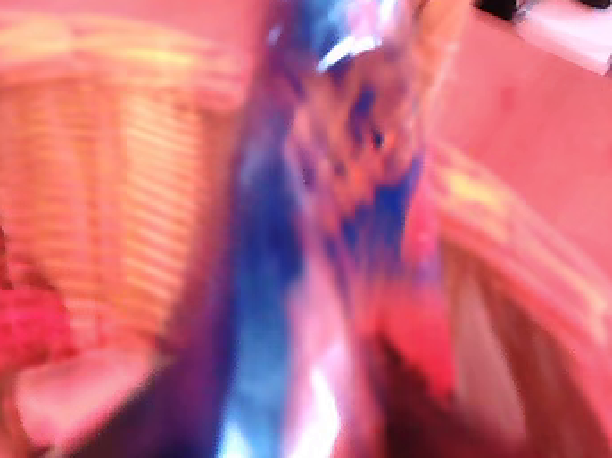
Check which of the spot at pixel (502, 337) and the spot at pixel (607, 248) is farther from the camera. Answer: The spot at pixel (607, 248) is the farther one.
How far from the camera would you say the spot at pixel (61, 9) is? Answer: About 40.4 cm.
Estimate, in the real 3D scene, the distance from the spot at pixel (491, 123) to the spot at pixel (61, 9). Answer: It's about 22.5 cm.
